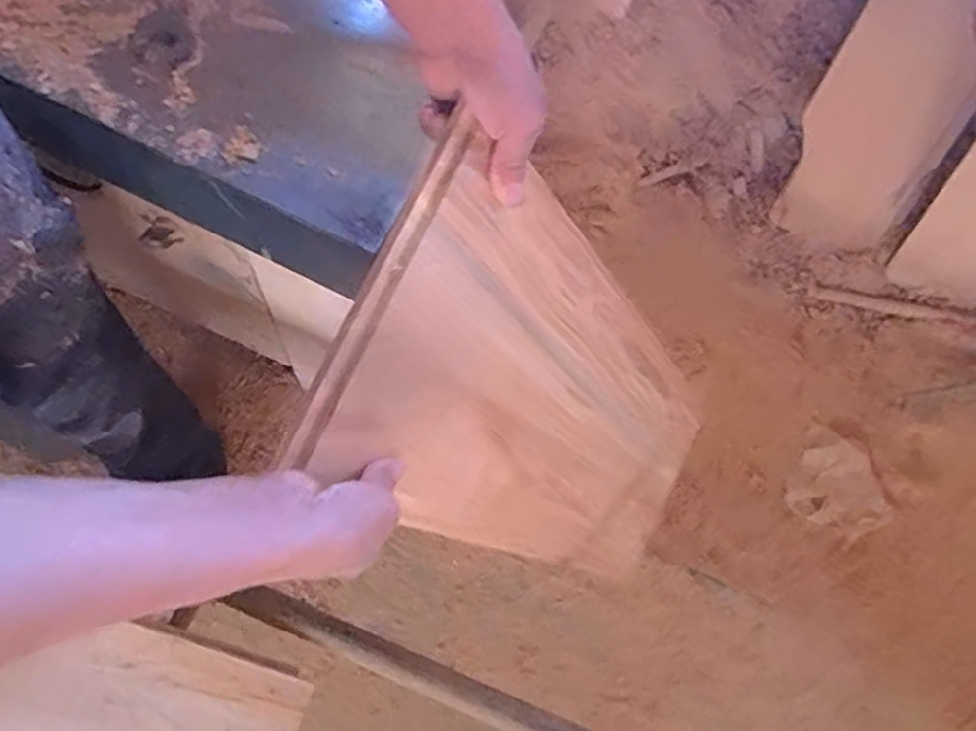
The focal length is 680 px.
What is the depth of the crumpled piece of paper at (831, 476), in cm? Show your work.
Edges: (790, 470), (889, 519)
Physical span ~ 21.5 cm
Span in the image = sqrt((889 - 790)**2 + (519 - 470)**2) = 110 px
Distance from the camera = focal length * physical span / span in the image = 680 * 21.5 / 110 = 132.9 cm
